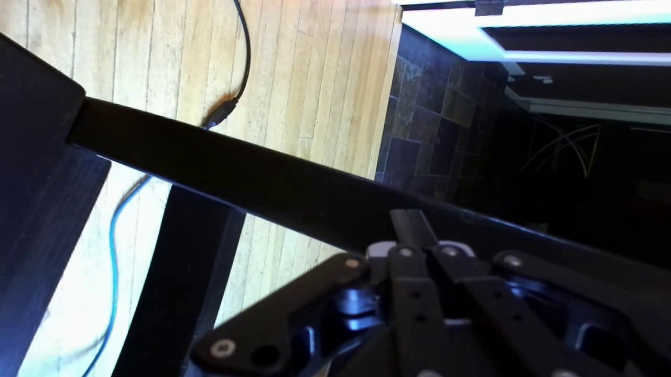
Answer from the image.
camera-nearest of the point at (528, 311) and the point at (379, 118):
The point at (528, 311).
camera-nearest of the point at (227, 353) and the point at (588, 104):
The point at (227, 353).
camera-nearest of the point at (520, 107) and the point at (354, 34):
The point at (354, 34).
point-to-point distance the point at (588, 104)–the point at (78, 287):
14.1 feet.
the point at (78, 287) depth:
2.5 feet.
